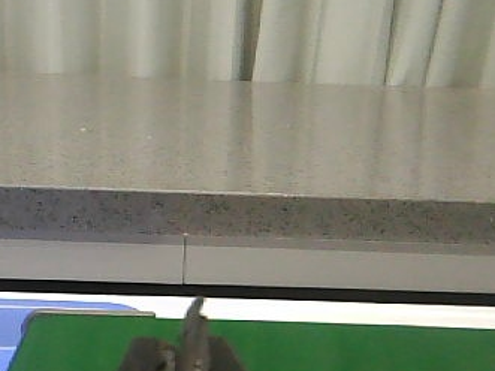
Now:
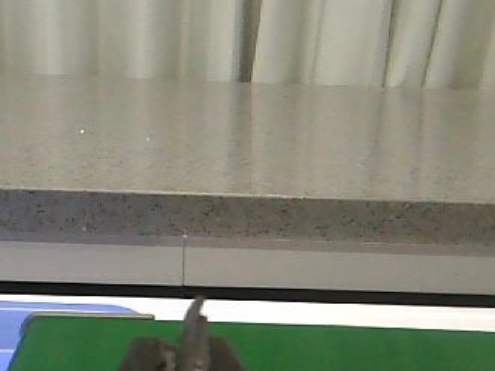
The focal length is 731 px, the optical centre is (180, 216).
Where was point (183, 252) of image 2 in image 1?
[184, 250]
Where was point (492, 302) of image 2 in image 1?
[492, 301]
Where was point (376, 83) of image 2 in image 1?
[376, 81]
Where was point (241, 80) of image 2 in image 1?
[242, 78]
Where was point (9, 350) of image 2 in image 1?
[10, 348]
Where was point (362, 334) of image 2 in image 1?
[362, 332]
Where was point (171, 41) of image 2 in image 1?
[172, 39]
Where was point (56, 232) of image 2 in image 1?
[57, 230]
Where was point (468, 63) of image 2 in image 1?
[469, 62]
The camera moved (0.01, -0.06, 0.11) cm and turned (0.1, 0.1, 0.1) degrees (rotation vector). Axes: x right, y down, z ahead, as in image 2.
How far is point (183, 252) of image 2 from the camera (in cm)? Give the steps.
Match in image 1: (184, 250)
Lens distortion: small
Without the rotation = (184, 250) rotated by (-0.1, -0.1, -0.1) degrees = (183, 251)
Parallax in y = 251 - 252 = -1 px, too small to triangulate
Depth by eye ≈ 63.0 cm
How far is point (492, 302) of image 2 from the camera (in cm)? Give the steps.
Match in image 1: (492, 301)
Lens distortion: small
Without the rotation = (492, 301) rotated by (-0.1, -0.1, -0.1) degrees = (491, 302)
Parallax in x = 491 - 492 = -1 px, too small to triangulate
Depth by eye ≈ 65.0 cm
